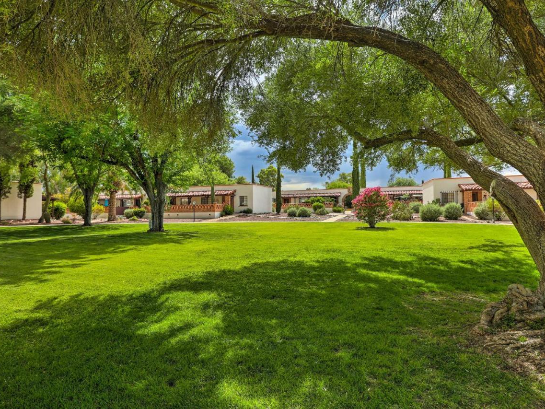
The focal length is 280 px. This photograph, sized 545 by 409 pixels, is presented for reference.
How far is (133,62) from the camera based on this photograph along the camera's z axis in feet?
13.3

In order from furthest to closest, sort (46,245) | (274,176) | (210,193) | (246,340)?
(274,176) > (210,193) > (46,245) > (246,340)

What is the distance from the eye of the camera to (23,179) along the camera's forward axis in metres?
22.1

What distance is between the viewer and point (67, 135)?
1274cm

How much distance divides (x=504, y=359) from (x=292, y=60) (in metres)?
7.11

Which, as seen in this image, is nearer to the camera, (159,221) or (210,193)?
(159,221)

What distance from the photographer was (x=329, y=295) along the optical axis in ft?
15.5

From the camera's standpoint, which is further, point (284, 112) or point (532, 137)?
point (284, 112)

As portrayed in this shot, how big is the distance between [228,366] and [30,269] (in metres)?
7.19

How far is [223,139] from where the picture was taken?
7.92 meters

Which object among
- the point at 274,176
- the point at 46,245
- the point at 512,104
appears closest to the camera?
the point at 512,104

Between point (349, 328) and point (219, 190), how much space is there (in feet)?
115

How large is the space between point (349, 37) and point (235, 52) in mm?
2666

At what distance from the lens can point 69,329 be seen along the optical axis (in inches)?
140

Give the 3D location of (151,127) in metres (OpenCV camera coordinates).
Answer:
(-2.33, -1.47, 5.52)

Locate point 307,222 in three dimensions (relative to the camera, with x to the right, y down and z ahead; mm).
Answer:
(2900, 1458, 23234)

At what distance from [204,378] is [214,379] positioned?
85 mm

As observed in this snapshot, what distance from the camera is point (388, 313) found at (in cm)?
383

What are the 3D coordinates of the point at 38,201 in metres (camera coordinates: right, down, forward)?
(-24.28, -0.30, 30.11)

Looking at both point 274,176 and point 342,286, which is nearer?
point 342,286

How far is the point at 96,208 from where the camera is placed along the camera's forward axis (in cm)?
3350

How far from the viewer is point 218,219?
28.8 m

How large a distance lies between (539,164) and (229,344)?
12.5 ft
